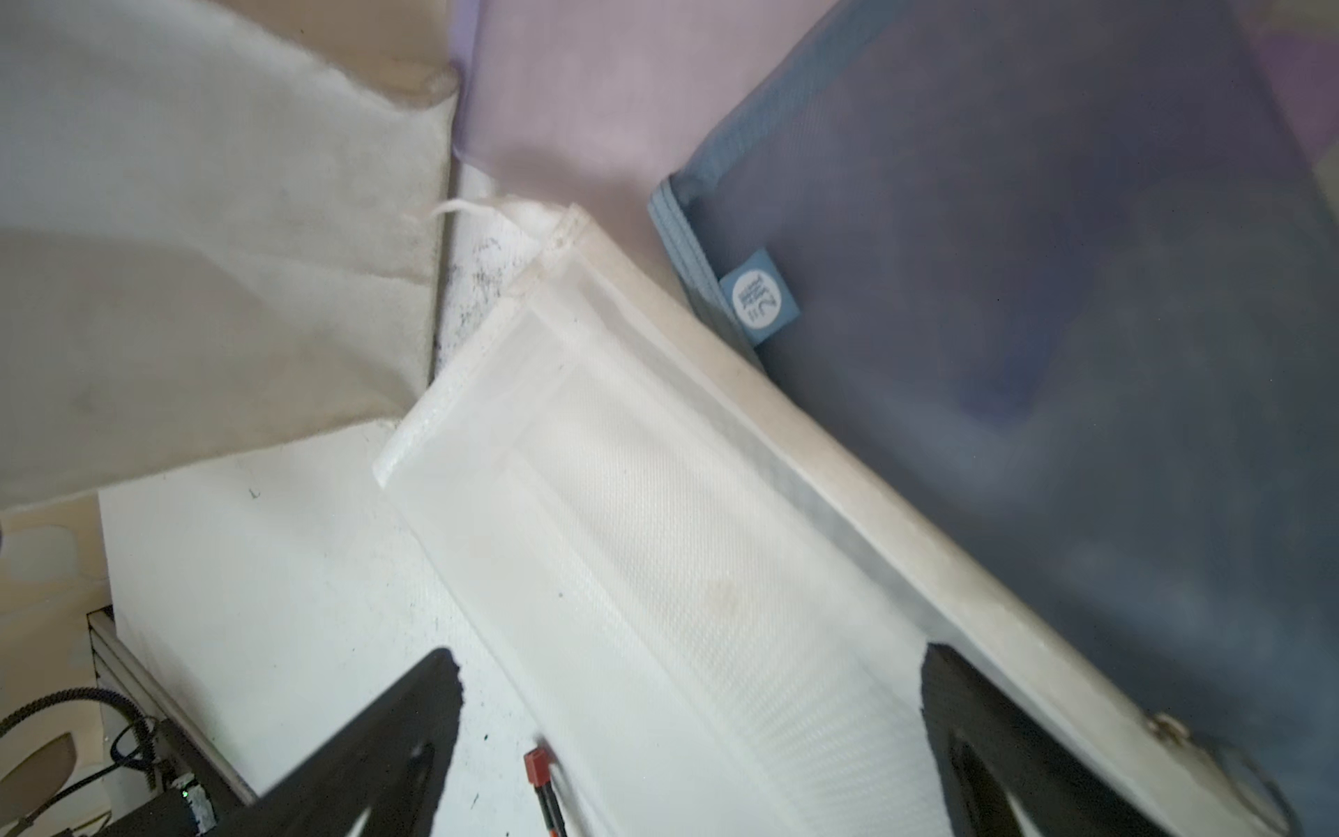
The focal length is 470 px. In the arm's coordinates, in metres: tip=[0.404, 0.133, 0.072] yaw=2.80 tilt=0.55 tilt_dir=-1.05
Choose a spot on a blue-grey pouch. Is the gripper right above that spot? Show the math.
Blue-grey pouch: pixel (1015, 326)
Spot straight below the gripper: (766, 556)
Gap right in the picture ~ 0.062 m
Gap up in the picture ~ 0.068 m
Picture right, in the arm's axes = (cos(yaw), sin(yaw)) = (cos(2.80), sin(2.80)) = (-0.942, 0.335)
Picture up, in the arm's axes = (-sin(yaw), cos(yaw)) = (-0.335, -0.942)
Move = gap right * picture right + gap up * picture up = 0.062 * (-0.942, 0.335) + 0.068 * (-0.335, -0.942) = (-0.081, -0.043) m
Target = tip + move = (0.404, 0.133) + (-0.081, -0.043) = (0.323, 0.090) m
Length of the move = sqrt((-0.081)**2 + (-0.043)**2) = 0.092 m
Lined up (within 0.02 m)? 0.092 >= 0.02, so no
